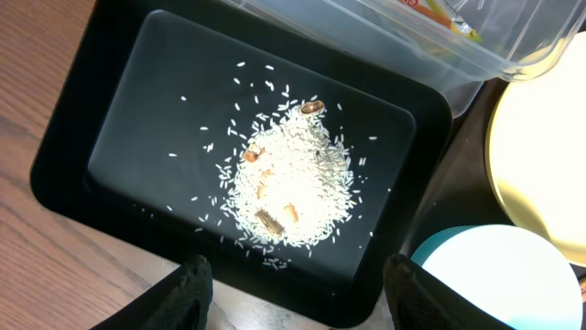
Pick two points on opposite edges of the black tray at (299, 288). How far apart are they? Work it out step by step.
Physical size ≈ 26.9 cm
Edges: (67, 81), (411, 219)
Apparent size = √((411 − 67)² + (219 − 81)²) = 371 px
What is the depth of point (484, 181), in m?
0.249
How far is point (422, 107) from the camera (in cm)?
23.2
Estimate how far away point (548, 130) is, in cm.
24.5
